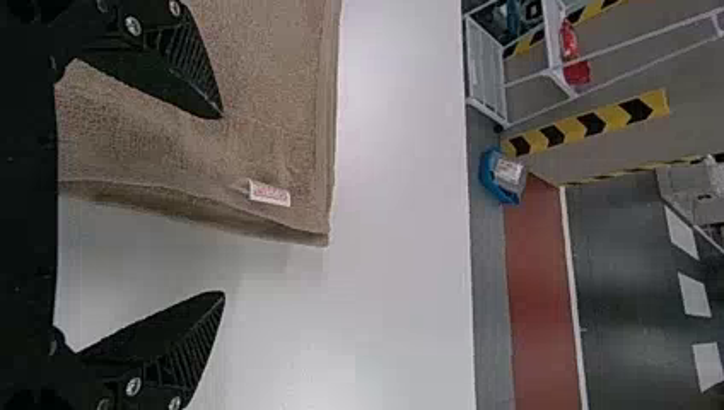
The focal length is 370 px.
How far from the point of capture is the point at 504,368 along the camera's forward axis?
1871 millimetres

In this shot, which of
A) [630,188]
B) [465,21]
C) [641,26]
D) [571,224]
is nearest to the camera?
[641,26]

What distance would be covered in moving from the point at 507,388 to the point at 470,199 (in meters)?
0.977

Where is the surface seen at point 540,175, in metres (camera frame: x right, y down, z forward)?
(1.161, -0.191, 2.483)

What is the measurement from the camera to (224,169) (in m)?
0.207

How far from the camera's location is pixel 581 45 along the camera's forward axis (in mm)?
1962

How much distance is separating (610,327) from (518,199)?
182.9 centimetres

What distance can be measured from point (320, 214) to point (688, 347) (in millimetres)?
6334

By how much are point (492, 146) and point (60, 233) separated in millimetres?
2205

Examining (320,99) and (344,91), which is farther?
(344,91)

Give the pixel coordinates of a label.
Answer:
(268, 192)

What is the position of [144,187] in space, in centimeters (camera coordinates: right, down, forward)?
(-10.8, -0.8, 17.8)

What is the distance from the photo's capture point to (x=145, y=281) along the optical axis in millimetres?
186

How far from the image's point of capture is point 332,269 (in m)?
0.272

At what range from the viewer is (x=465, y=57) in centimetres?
207.0

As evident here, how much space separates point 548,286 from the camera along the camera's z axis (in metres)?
2.382

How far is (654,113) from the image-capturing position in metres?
1.670

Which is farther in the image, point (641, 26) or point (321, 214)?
point (641, 26)
